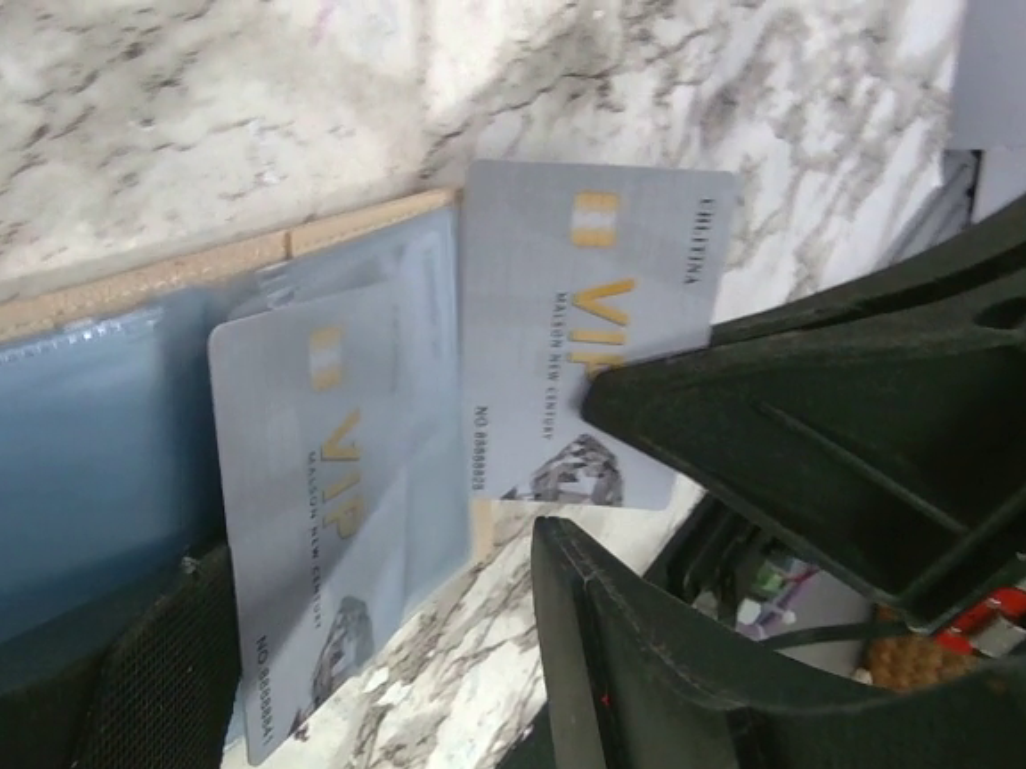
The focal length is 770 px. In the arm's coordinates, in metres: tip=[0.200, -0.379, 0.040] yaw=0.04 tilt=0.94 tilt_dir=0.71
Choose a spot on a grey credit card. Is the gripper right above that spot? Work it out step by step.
Grey credit card: pixel (594, 241)
Spot straight below the gripper: (345, 511)
Error right in the image ≈ 0.052 m
Error up in the image ≈ 0.051 m
Image right, in the arm's axes = (cos(yaw), sin(yaw)) = (cos(0.04), sin(0.04)) = (0.999, 0.040)
Image up, in the arm's axes = (-sin(yaw), cos(yaw)) = (-0.040, 0.999)
Move = error right · image right + error up · image up = 0.052 · (0.999, 0.040) + 0.051 · (-0.040, 0.999) = (0.050, 0.053) m
New position = tip + move = (0.200, -0.379) + (0.050, 0.053) = (0.250, -0.326) m
Distance to move = √(0.050² + 0.053²) = 0.073 m
Lined up (within 0.02 m)? 0.073 ≥ 0.02, so no
